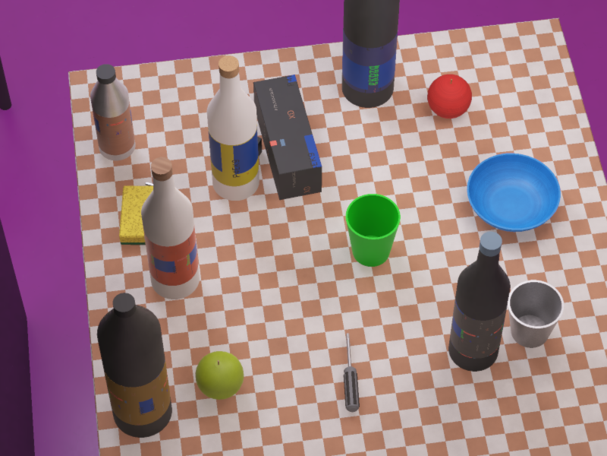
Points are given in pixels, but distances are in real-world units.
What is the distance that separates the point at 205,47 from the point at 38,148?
0.462 metres

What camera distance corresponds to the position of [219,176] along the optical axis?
270.7cm

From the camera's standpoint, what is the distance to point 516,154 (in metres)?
2.750

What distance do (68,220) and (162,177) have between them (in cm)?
130.7

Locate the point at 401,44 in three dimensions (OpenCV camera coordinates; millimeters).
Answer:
(168, -314, 2928)

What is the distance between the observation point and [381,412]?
2537 millimetres

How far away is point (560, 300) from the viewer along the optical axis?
8.376 feet

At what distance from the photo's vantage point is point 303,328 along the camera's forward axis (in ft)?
8.586

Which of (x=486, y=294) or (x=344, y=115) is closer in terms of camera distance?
(x=486, y=294)

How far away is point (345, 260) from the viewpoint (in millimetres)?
2686

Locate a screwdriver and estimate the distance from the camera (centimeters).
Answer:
(350, 383), 254.2 centimeters

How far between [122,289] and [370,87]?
1.743 ft

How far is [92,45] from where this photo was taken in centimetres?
395.5

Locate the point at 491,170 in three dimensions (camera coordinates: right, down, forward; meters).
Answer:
(0.303, -0.092, 2.756)

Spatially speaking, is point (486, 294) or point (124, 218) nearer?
point (486, 294)

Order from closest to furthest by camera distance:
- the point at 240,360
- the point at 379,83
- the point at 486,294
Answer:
the point at 486,294
the point at 240,360
the point at 379,83

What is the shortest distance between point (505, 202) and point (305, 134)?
13.35 inches

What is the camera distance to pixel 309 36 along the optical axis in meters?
3.968
